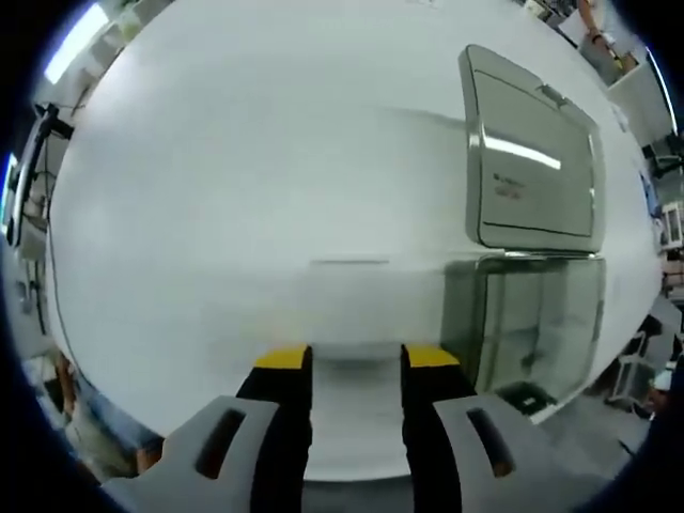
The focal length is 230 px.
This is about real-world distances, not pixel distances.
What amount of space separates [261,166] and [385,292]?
0.377 ft

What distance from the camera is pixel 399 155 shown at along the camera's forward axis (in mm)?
143

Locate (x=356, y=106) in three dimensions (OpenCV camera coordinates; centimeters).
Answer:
(0.4, -10.5, 14.5)

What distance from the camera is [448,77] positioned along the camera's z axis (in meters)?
0.155

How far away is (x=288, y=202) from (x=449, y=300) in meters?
0.120

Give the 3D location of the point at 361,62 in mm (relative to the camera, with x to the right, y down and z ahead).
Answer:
(9, -162, 150)

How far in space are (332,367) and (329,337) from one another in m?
0.021

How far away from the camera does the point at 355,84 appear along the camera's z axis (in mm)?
147

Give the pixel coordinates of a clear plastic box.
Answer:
(541, 326)

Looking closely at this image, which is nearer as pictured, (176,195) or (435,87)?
(176,195)

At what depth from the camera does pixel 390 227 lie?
5.47 inches

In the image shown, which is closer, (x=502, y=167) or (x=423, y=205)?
(x=502, y=167)

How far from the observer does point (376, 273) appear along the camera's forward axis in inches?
5.35

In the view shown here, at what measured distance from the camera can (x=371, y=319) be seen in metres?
0.133

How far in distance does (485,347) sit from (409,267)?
8.8 cm

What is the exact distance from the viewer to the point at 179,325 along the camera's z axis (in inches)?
4.87

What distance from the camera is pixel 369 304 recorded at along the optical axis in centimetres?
13.4

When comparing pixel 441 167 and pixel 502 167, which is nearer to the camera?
pixel 502 167
